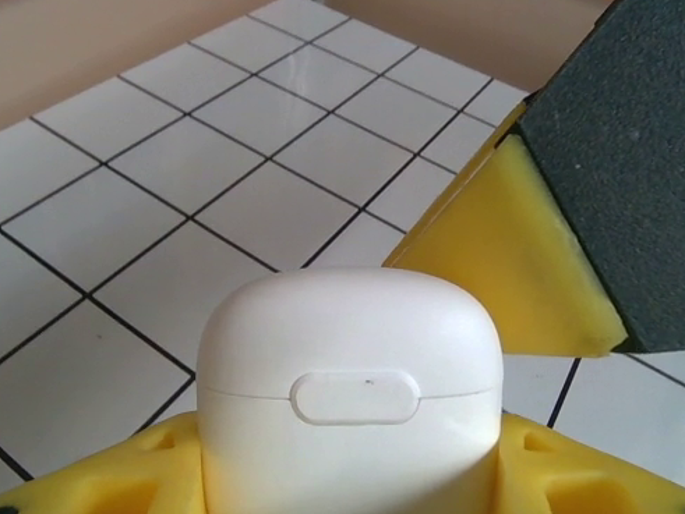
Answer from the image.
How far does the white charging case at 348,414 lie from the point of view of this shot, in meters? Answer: ~0.072 meters.
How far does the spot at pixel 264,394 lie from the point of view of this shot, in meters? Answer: ~0.072 meters.
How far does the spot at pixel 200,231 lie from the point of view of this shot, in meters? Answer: ~0.426 meters.
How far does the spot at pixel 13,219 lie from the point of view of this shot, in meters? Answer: ~0.410 meters.
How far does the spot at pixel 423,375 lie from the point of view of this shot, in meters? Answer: ~0.073 meters.
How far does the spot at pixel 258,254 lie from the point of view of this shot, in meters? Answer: ~0.420 meters.
